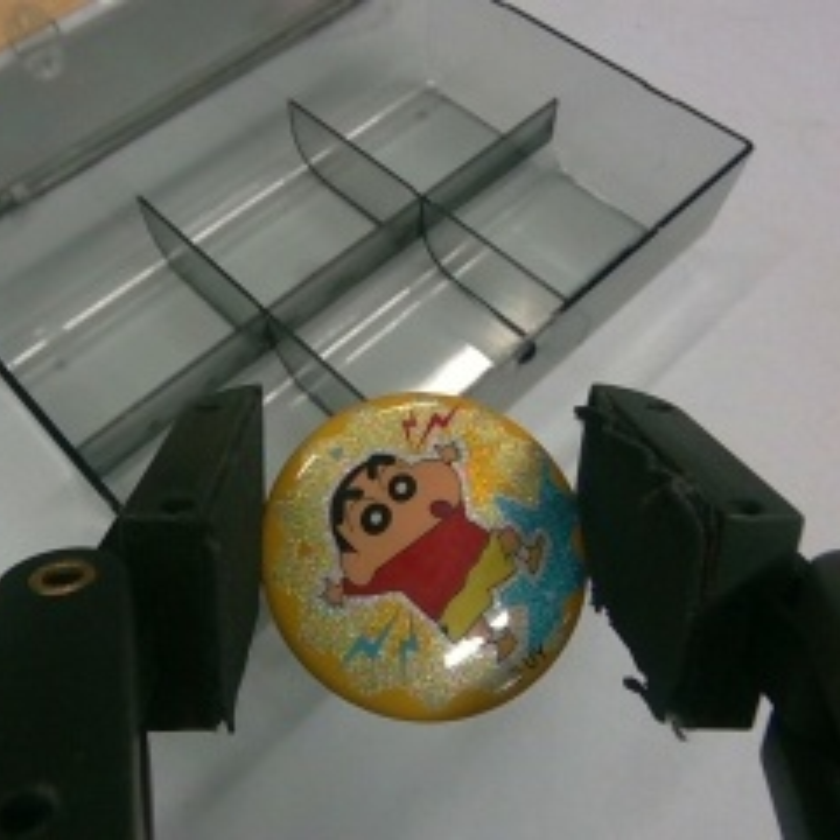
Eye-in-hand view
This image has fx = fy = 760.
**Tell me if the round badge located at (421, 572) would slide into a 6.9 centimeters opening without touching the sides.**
Yes

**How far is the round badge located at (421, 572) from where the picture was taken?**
87 millimeters

